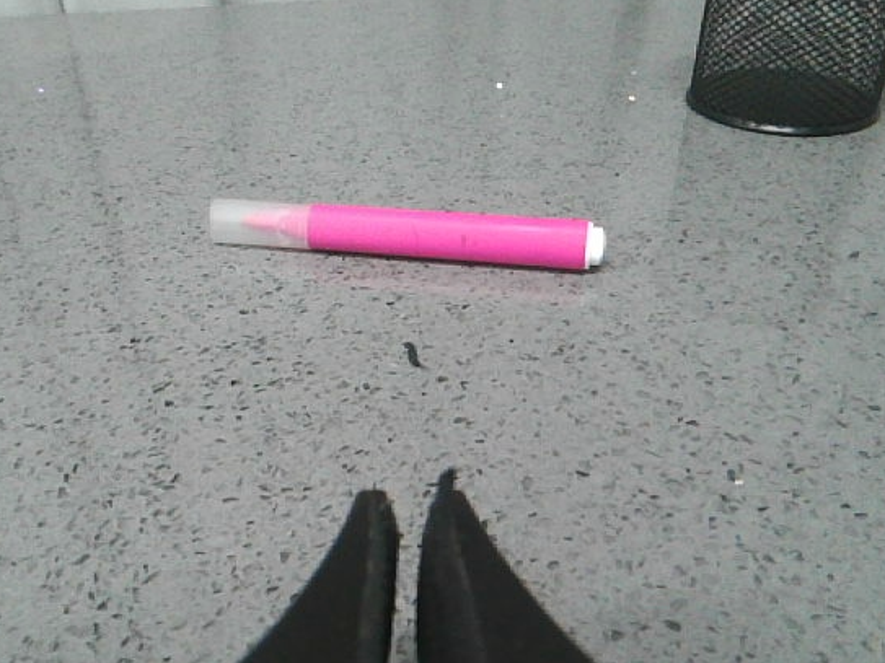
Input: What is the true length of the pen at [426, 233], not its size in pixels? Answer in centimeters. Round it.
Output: I'd say 13 cm.
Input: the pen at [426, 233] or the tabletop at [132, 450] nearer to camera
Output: It's the tabletop.
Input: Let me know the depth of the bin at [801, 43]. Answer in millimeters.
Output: 336 mm.
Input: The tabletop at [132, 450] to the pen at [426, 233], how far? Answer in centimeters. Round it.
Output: Best guess: 11 cm.
